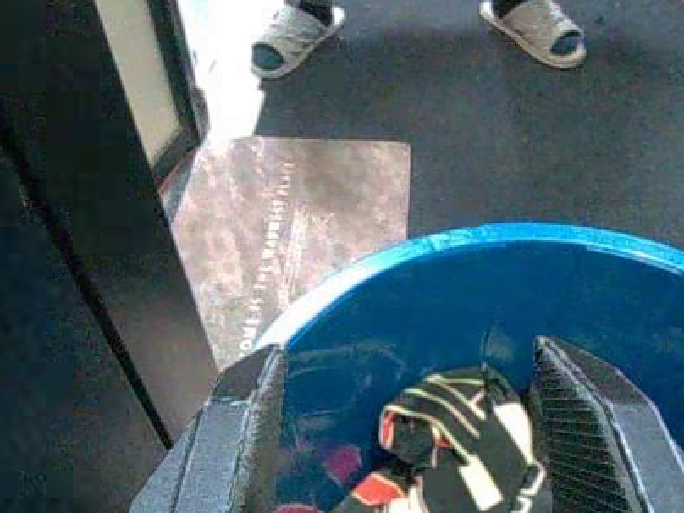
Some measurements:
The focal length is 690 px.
### What's the distance from my viewpoint to the surface at column 439, row 193? Tell me briefly.
Around 44.1 inches.

### More than 60 inches between the camera and the surface at column 281, row 131? Write 1 for yes and 0 for no.
0

### Say how far the surface at column 281, row 131 is from the surface at column 439, row 193. Tell me briefly.
Somewhere around 12.2 inches.

